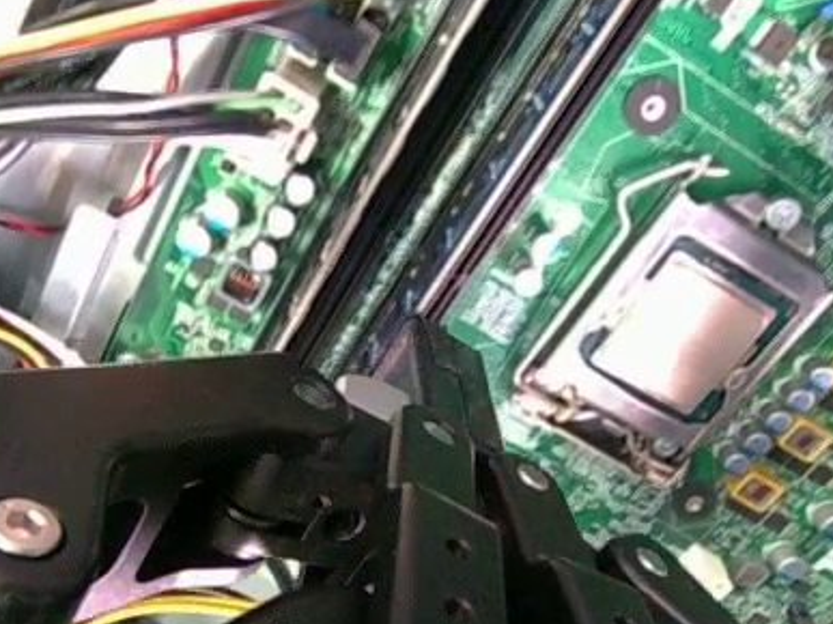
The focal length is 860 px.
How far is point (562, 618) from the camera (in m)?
0.10
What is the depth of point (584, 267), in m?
0.20
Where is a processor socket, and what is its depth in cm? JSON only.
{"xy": [666, 341], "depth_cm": 20.3}
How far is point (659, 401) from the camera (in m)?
0.21
